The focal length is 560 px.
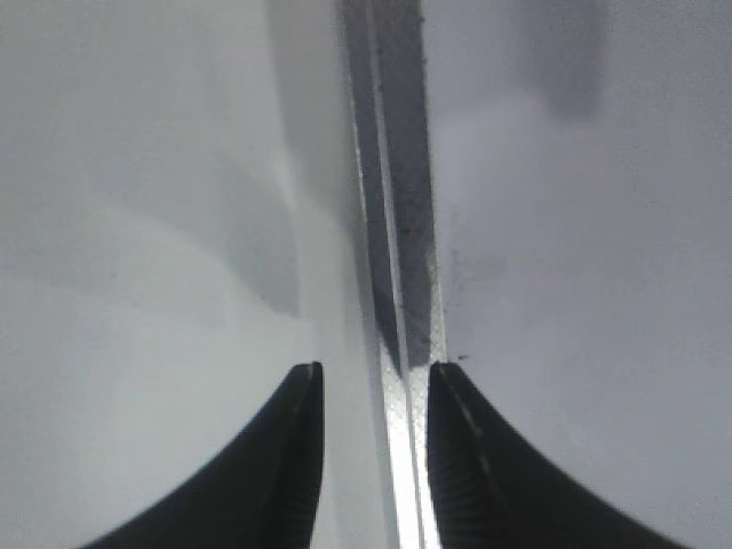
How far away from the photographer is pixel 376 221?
0.136 meters

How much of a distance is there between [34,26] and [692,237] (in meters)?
0.160

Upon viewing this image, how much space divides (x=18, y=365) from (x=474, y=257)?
4.64 inches

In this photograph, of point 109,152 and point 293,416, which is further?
point 109,152

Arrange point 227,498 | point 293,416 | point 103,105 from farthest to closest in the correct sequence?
point 103,105 → point 293,416 → point 227,498

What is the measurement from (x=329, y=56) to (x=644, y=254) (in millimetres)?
90

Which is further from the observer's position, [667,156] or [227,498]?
[667,156]

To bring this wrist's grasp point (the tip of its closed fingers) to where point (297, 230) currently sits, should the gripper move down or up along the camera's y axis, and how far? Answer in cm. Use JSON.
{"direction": "up", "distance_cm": 4.2}

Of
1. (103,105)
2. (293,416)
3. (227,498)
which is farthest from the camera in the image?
(103,105)

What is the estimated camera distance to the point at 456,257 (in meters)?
0.140

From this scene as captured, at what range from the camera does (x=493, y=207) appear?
0.137 metres

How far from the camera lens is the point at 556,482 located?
0.076 meters

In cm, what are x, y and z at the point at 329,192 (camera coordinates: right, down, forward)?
(-0.9, -1.5, 13.5)

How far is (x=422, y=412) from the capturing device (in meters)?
0.147

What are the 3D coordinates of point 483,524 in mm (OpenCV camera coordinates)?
(15, 35, 73)

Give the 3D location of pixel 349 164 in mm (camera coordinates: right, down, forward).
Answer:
(-4, -22, 133)

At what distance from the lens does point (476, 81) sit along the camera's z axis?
0.423ft

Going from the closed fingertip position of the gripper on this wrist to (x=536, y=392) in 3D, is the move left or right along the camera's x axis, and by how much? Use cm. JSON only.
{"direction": "right", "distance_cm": 4.3}

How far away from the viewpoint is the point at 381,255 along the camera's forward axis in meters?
0.138

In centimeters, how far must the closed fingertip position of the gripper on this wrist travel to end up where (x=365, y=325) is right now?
3.0

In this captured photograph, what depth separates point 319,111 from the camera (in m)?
0.130

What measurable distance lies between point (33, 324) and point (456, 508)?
11.1 cm

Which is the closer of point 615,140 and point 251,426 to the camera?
point 251,426

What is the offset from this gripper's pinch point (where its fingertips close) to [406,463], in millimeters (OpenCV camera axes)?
(8, 21, 32)

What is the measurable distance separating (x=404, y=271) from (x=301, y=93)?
0.159 feet

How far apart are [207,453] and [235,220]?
6.4 cm

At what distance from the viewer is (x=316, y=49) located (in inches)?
4.96
